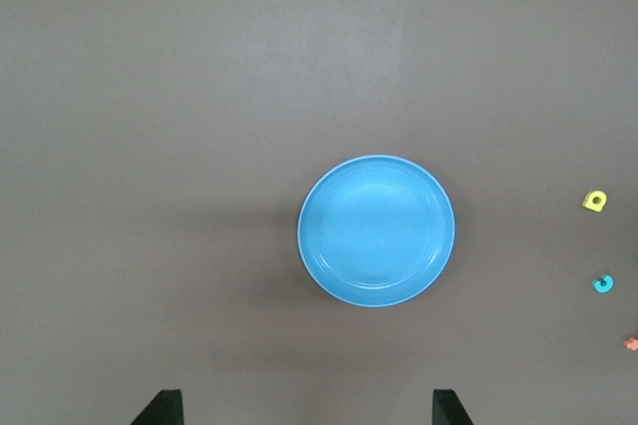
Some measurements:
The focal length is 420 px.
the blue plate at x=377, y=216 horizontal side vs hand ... right
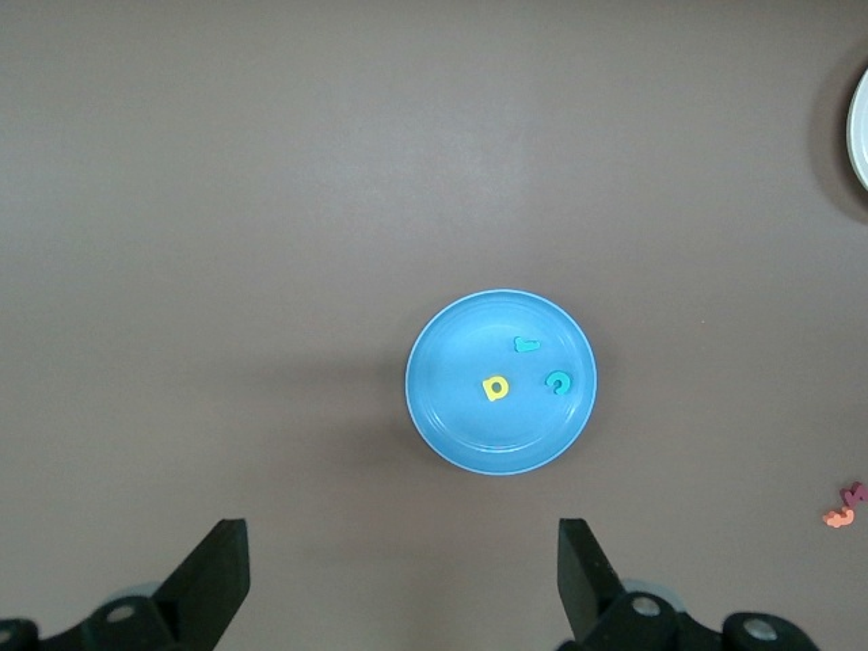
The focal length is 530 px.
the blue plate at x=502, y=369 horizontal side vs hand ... right
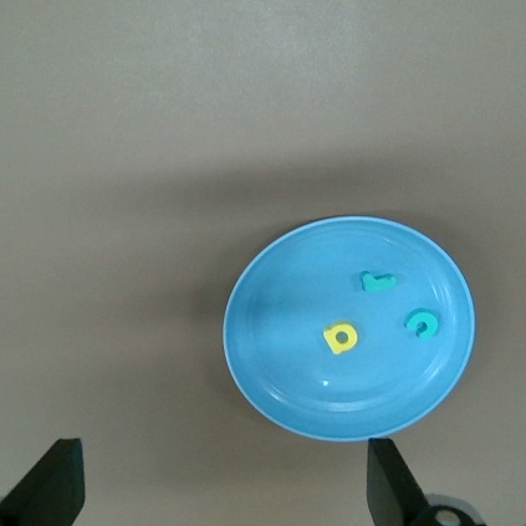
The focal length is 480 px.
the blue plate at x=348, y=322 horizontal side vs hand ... right
